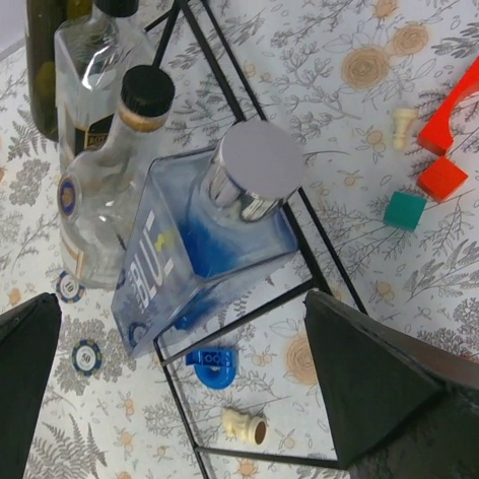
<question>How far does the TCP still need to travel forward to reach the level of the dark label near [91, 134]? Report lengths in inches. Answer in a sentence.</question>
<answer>In the pointing direction, the distance still to close between the jaws and the dark label near [91, 134] is 8.0 inches.</answer>
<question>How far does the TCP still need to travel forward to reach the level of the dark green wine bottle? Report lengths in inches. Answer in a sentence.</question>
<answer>In the pointing direction, the distance still to close between the jaws and the dark green wine bottle is 11.0 inches.</answer>
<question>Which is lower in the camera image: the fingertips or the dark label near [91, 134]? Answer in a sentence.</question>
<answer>In the camera image, the fingertips appear lower than the dark label near [91, 134].</answer>
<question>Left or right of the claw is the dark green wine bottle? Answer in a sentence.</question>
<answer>In this image, the dark green wine bottle sits on the gripper's left.</answer>
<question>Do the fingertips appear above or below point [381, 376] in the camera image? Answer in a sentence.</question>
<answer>In the camera image, the fingertips are above point [381, 376].</answer>
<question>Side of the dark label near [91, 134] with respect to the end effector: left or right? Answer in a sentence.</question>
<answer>In this image, the dark label near [91, 134] sits on the gripper's left.</answer>
